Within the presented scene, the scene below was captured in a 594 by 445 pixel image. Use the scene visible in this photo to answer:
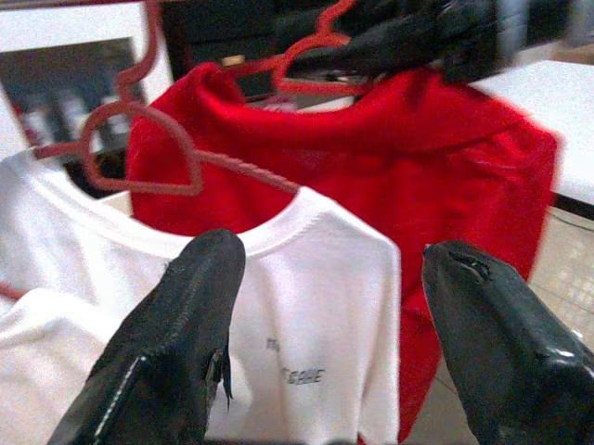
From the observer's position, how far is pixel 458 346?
8.3cm

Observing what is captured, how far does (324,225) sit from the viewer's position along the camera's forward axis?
24.2 cm

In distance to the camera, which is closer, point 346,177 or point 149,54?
point 149,54

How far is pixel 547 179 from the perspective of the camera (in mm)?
274

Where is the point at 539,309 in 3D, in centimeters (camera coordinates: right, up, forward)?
(4.2, -1.5, 6.6)

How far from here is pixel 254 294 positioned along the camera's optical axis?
11.24 inches

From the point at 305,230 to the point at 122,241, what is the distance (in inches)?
5.01

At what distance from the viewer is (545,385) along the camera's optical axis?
58mm

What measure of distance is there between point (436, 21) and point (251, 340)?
0.866 feet

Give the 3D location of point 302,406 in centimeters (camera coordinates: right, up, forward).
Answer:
(0.3, -16.8, 34.3)

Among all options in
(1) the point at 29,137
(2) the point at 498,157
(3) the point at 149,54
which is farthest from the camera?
(1) the point at 29,137

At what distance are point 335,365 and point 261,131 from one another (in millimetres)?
203

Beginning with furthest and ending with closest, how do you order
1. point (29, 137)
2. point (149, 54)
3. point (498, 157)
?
point (29, 137)
point (498, 157)
point (149, 54)

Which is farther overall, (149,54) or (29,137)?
(29,137)

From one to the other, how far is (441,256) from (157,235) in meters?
0.21

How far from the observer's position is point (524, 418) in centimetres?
6.1

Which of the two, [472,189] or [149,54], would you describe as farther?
[472,189]

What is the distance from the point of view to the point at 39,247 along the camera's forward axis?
27.0 centimetres

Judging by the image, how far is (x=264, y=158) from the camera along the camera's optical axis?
30.0cm

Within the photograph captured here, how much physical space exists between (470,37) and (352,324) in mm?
209

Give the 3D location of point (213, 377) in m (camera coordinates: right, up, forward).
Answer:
(-0.017, -0.032, 0.077)

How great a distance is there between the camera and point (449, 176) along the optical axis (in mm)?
288

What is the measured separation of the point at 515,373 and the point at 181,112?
28.5cm
